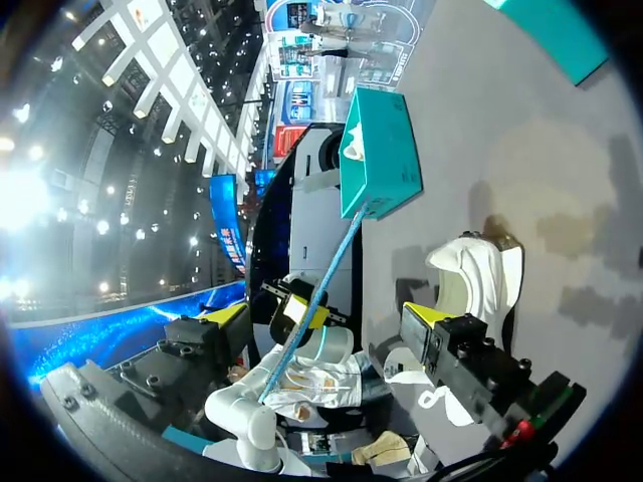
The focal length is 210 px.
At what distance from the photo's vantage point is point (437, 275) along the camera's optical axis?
15.40 inches

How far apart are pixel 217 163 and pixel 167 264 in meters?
4.163

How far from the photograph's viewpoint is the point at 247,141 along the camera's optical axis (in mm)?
7452

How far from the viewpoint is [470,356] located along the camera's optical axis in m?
0.054

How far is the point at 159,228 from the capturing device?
15.454ft

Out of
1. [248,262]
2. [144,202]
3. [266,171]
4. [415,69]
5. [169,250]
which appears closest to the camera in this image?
[415,69]

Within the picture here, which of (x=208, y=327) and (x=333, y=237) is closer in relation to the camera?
(x=208, y=327)

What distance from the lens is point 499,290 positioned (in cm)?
17.6

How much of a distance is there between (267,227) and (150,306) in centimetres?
456.7

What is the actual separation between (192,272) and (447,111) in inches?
303.60

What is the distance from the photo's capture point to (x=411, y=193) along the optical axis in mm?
478

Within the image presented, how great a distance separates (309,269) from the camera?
2.643 m

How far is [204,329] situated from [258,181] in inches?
301.01

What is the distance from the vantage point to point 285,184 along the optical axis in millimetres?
2834

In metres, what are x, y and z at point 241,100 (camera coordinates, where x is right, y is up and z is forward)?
(-3.494, 5.412, 7.099)

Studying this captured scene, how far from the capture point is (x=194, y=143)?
5.665 m

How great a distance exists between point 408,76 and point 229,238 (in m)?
7.511

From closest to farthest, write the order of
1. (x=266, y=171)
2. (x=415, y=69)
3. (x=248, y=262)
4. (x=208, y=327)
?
(x=208, y=327) < (x=415, y=69) < (x=248, y=262) < (x=266, y=171)

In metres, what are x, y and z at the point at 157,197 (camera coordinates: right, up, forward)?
(-4.746, 0.974, 4.549)

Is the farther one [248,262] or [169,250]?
[169,250]

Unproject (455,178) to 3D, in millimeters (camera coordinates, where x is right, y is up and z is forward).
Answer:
(233, 97, 326)

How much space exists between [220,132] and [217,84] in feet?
6.876

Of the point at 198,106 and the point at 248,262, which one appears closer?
the point at 248,262
